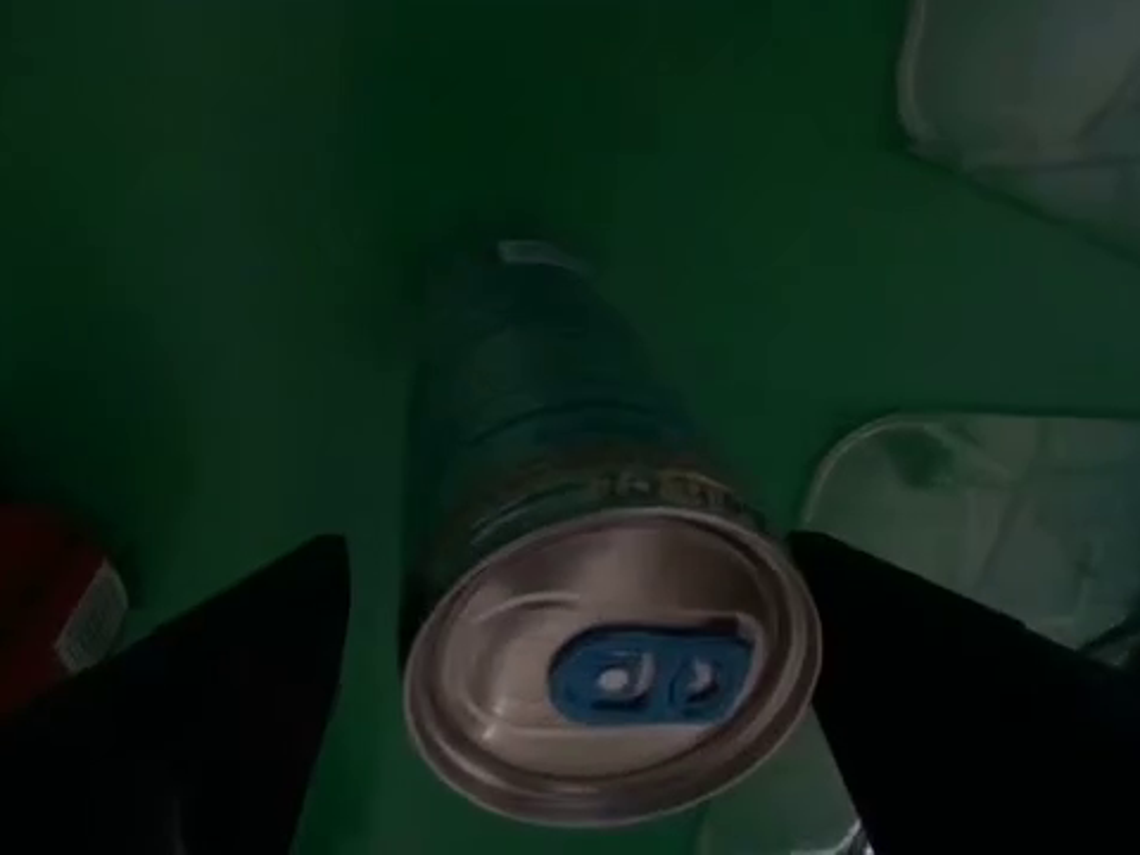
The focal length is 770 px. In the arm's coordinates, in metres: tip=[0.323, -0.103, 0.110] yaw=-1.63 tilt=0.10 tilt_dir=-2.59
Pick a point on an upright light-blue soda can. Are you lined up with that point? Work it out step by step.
Upright light-blue soda can: at (599, 592)
Spot straight below the gripper: (546, 562)
Gap right in the image ~ 0.002 m
Gap up in the image ~ 0.009 m (as if seen from straight overhead; perspective puts the point's pixel below the landing spot)
Image right, in the arm's axes = (cos(yaw), sin(yaw)) = (cos(-1.63), sin(-1.63)) = (-0.059, -0.998)
Image up, in the arm's axes = (-sin(yaw), cos(yaw)) = (0.998, -0.059)
Move = gap right * image right + gap up * image up = 0.002 * (-0.059, -0.998) + 0.009 * (0.998, -0.059) = (0.009, -0.003) m
Goal = tip + move = (0.323, -0.103) + (0.009, -0.003) = (0.332, -0.106) m
Length of the move = sqrt(0.009**2 + (-0.003)**2) = 0.009 m
Lined up (within 0.02 m)? 0.009 < 0.02, so yes
